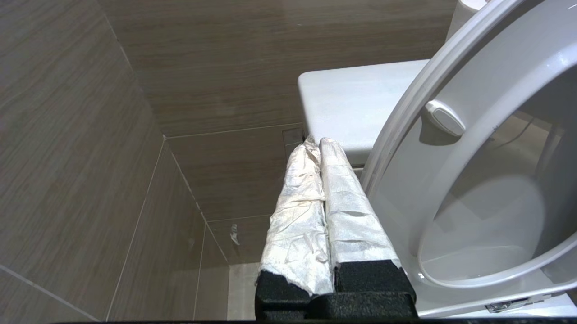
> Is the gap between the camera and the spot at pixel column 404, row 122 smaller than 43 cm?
Yes
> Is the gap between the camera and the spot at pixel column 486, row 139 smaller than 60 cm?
Yes
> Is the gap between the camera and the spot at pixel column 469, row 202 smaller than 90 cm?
Yes
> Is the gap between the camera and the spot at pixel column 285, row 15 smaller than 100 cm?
Yes
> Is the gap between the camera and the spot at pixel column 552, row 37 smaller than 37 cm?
Yes
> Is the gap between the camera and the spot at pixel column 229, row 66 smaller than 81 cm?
Yes
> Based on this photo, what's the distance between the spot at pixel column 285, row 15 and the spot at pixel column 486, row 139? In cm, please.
39.2 cm
